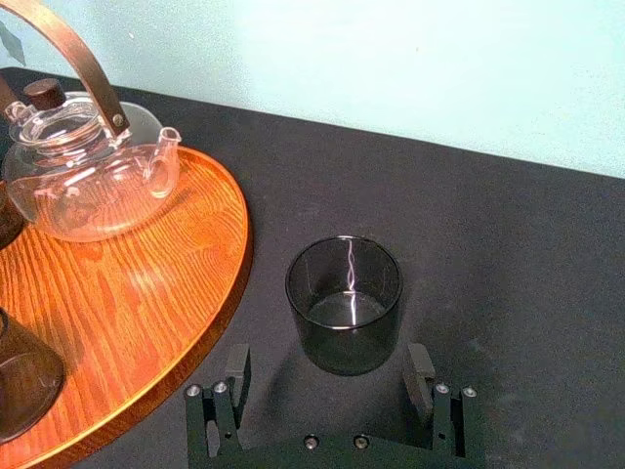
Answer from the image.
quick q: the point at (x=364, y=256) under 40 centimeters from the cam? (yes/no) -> Yes.
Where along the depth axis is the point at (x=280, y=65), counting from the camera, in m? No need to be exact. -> The depth is 0.43 meters.
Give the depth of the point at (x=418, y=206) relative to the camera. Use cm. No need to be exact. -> The point at (x=418, y=206) sits about 33 centimeters away.
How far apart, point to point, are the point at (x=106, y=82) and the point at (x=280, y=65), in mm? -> Somewhere around 207 millimeters.
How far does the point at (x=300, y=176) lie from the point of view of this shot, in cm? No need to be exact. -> That's 38 centimeters.
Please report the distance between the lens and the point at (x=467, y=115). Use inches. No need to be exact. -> About 14 inches from the camera.
